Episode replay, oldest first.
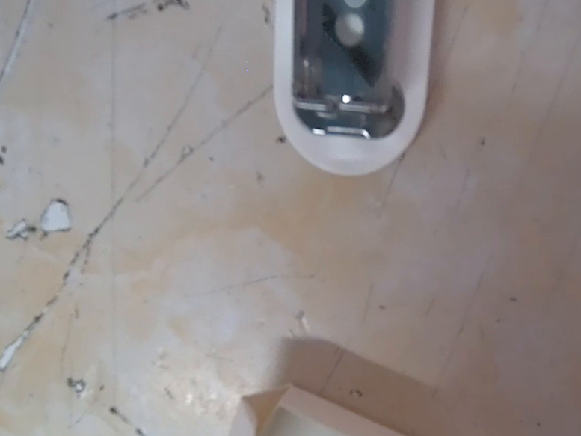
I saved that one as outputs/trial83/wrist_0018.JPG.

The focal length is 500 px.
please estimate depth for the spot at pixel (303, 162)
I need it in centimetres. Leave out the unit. 10.4
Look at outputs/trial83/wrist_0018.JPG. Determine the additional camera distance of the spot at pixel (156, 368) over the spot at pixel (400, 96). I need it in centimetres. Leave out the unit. 2.8
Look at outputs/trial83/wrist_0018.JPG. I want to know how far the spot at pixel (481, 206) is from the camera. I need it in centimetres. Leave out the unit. 9.5
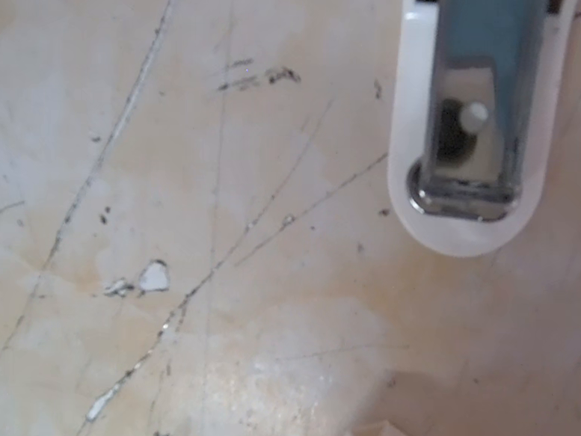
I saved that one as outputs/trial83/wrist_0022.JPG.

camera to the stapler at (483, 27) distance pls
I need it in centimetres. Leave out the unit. 7.4
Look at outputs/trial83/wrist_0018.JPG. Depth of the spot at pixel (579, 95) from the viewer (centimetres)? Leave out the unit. 8.9
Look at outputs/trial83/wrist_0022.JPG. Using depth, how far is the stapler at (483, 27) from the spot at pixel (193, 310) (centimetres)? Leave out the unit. 7.7
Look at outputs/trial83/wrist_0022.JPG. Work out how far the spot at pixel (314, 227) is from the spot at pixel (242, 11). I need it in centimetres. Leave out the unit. 4.0
